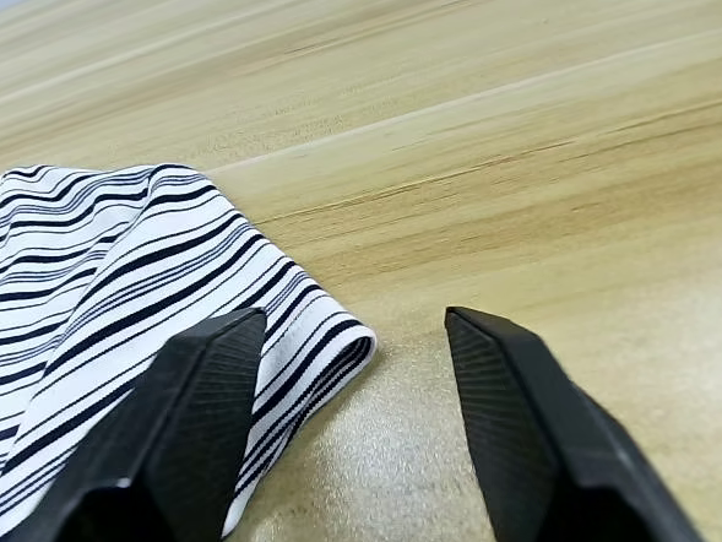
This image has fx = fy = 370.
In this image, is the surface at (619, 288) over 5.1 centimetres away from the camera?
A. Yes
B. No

A

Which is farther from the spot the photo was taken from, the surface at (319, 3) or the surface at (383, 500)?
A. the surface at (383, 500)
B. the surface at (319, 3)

B

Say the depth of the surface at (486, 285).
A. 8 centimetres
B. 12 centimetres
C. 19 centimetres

B

